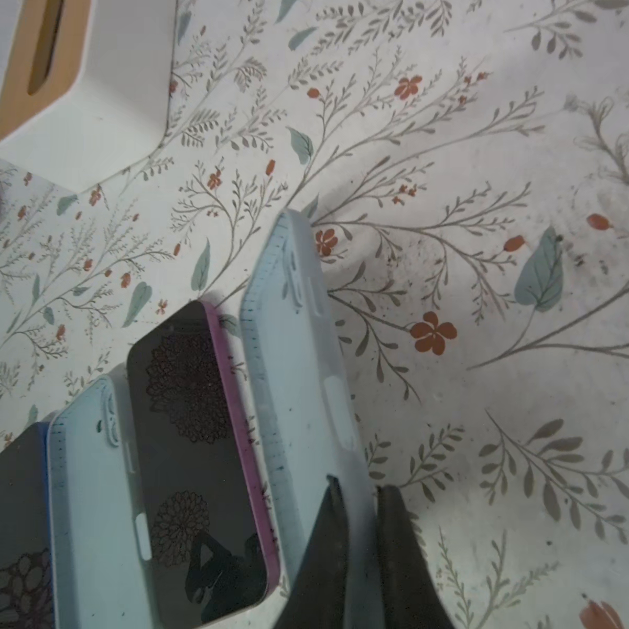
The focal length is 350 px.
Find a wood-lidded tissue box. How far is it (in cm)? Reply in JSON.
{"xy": [83, 101], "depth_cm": 23.1}
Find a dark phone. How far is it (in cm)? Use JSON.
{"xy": [209, 568], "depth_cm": 16.6}
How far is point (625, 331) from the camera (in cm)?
12.6
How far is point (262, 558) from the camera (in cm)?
15.6
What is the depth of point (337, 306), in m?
0.177
